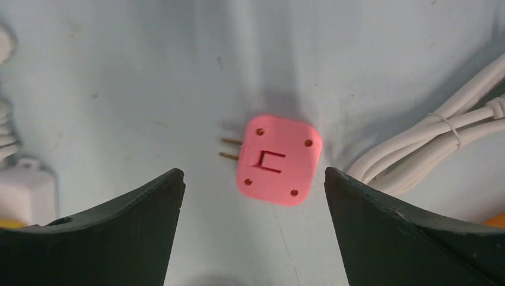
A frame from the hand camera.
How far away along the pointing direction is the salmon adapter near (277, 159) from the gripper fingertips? 1.2 inches
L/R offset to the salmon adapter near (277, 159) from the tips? Right 0.7 inches
